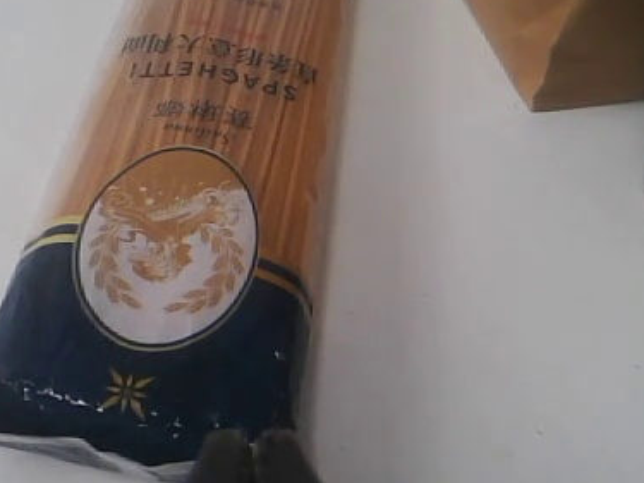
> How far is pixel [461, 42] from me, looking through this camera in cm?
37.1
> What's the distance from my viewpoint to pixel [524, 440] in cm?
24.8
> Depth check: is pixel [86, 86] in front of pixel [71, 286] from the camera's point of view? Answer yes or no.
No
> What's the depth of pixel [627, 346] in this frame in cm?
27.6
